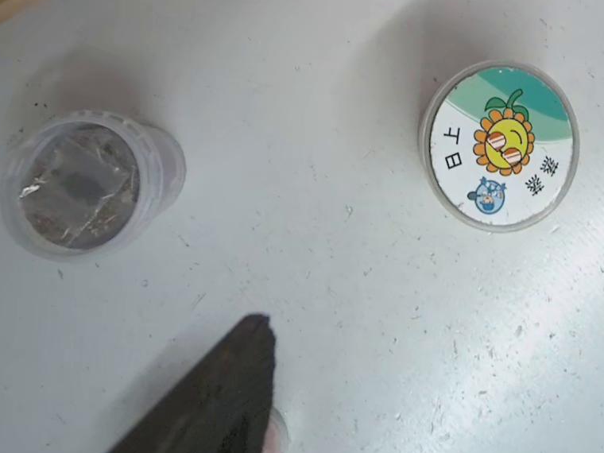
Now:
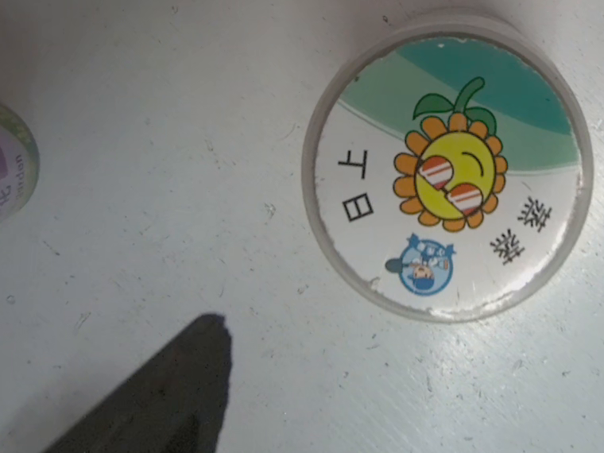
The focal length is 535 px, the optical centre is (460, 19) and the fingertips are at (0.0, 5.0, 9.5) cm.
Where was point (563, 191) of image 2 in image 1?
[564, 153]
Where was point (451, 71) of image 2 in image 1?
[504, 85]
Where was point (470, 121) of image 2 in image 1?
[514, 112]
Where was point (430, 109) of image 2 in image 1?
[493, 105]
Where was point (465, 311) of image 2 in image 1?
[510, 224]
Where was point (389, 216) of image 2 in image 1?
[470, 166]
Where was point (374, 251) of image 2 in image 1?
[461, 187]
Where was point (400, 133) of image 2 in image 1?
[477, 119]
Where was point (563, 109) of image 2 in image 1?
[564, 107]
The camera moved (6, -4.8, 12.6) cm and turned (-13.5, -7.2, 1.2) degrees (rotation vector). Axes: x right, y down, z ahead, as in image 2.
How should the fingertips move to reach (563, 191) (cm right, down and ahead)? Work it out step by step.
In image 1: (564, 153)
Lens distortion: small
Corrected for the turn = (564, 153) rotated by (13.5, 7.2, -1.2) degrees = (633, 23)
Parallax in y = 23 - 191 = -168 px
Pixels from centre = 23 - 19 = 4 px
Depth = (focal length * move down - pixels from centre * move ahead) / parallax = (535 * (-4.8) - 4 * 12.6) / (-168) = (-2568 - 50.4) / (-168) = -2618.4 / (-168) = 15.6 cm
Right of the camera ≈ 3.0 cm
Down from the camera ≈ 4.7 cm
Offset = (right, down, depth) - fingertips = (3.0, 4.7, 15.6) - (0.0, 5.0, 9.5) = (3.0, -0.3, 6.1) cm
Is that point where the fingertips would close? no
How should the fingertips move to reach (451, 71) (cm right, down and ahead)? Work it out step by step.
In image 1: (504, 85)
Lens distortion: small
Corrected for the turn = (504, 85) rotated by (13.5, 7.2, -1.2) degrees = (573, -43)
Parallax in x = 573 - 451 = 122 px
Pixels from centre = 573 - 460 = 113 px
Depth = (focal length * move right - pixels from centre * move ahead) / parallax = (535 * 6 - 113 * 12.6) / 122 = (3210 - 1423.8) / 122 = 1786.2 / 122 = 14.6 cm
Right of the camera = (x - centre x) * depth / focal length = (451 - 460) * 14.6 / 535 = -0.2 cm
Down from the camera = (y - centre y) * depth / focal length = (71 - 19) * 14.6 / 535 = 1.4 cm
Offset = (right, down, depth) - fingertips = (-0.2, 1.4, 14.6) - (0.0, 5.0, 9.5) = (-0.2, -3.6, 5.1) cm
Is that point where the fingertips would close? no
